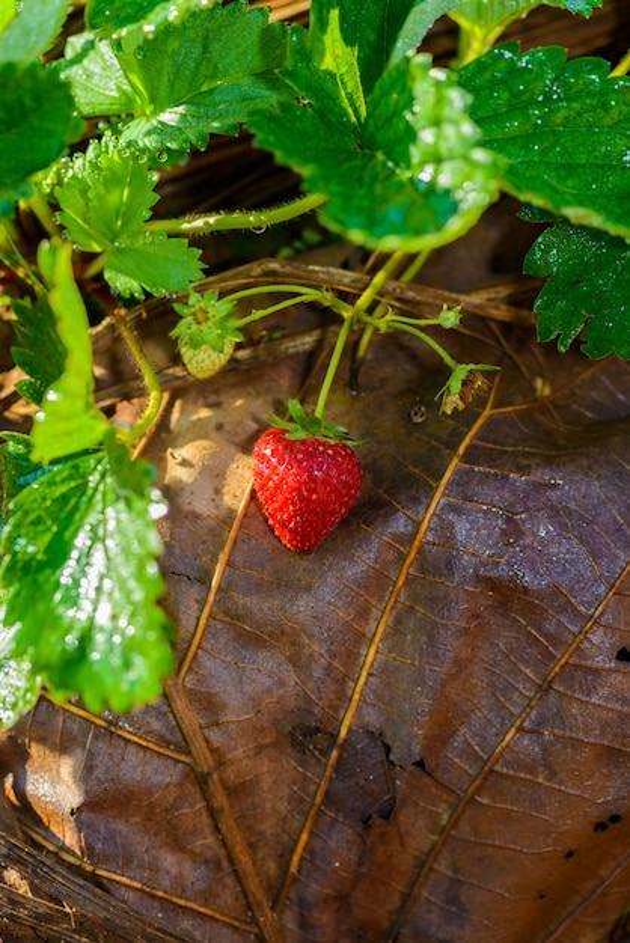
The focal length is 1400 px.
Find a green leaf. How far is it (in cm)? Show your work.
Position in the image: (389, 158)
Endpoints: (250, 122), (495, 189)
Span in pixels = sqrt((495 - 250)^2 + (189 - 122)^2) = 254 px
Actual span: about 4.8 cm
Distance from the camera = focal length * actual span / span in pixels = 1400 * 4.8 / 254 = 26.5 cm
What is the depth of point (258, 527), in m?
0.340
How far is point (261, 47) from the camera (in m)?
0.317
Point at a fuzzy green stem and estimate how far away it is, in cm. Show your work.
Position in the image: (238, 217)
Endpoints: (146, 229), (324, 202)
Span in pixels = sqrt((324 - 146)^2 + (229 - 202)^2) = 180 px
Actual span: about 4.3 cm
Distance from the camera = focal length * actual span / span in pixels = 1400 * 4.3 / 180 = 33.4 cm
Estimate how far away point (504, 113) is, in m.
0.291
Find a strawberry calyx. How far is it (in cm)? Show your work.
Position in the image: (311, 427)
Endpoints: (272, 416), (362, 442)
Span in pixels = sqrt((362 - 272)^2 + (442 - 416)^2) = 94 px
Actual span: about 2.2 cm
Distance from the camera = focal length * actual span / span in pixels = 1400 * 2.2 / 94 = 32.8 cm
